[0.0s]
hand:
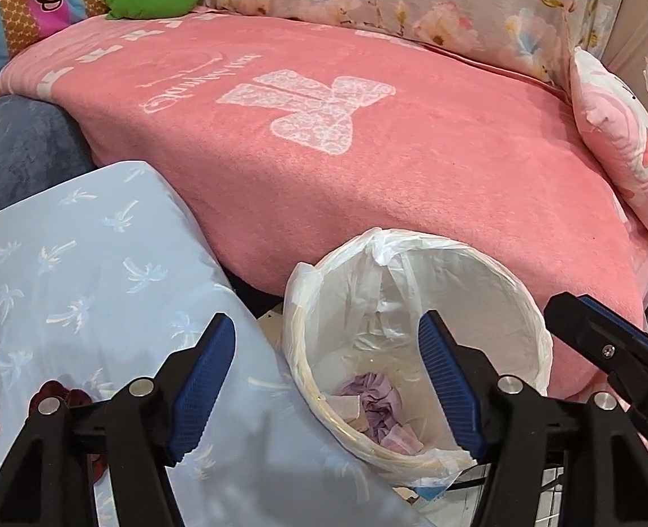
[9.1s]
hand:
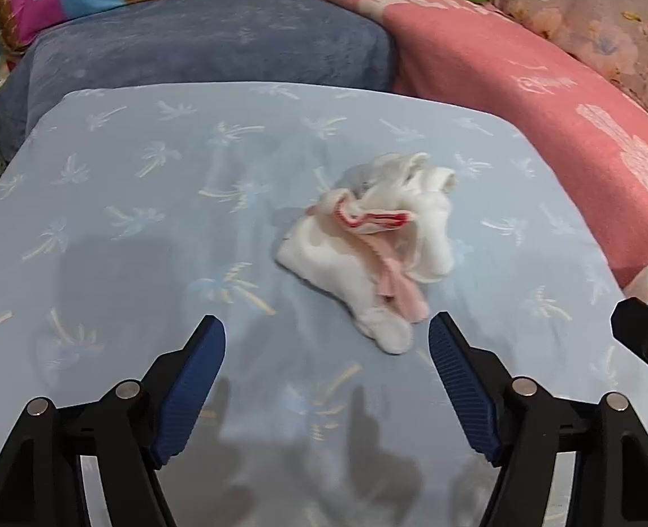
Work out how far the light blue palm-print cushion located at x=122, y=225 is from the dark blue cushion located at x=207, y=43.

Looks like 38.2 cm.

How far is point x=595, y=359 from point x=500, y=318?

Straight line: 11.4 cm.

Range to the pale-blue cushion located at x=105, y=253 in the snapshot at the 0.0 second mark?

The camera is 31.3 cm from the pale-blue cushion located at x=105, y=253 in the snapshot at the 0.0 second mark.

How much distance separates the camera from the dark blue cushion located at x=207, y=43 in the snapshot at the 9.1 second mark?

Estimated at 45.0 cm.

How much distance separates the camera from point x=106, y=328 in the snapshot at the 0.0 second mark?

About 26.3 cm from the camera.

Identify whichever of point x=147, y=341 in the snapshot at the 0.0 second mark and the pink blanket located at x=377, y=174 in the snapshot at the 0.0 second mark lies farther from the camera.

That's the pink blanket located at x=377, y=174 in the snapshot at the 0.0 second mark.

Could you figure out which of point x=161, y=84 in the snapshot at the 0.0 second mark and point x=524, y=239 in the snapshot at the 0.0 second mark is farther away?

Point x=161, y=84 in the snapshot at the 0.0 second mark is deeper.

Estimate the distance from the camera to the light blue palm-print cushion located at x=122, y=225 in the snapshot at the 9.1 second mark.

Approximately 23.9 cm.

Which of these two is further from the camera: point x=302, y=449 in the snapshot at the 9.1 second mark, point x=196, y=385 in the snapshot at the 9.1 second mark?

I'd go with point x=302, y=449 in the snapshot at the 9.1 second mark.

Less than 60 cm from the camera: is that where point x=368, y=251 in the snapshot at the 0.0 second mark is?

Yes.

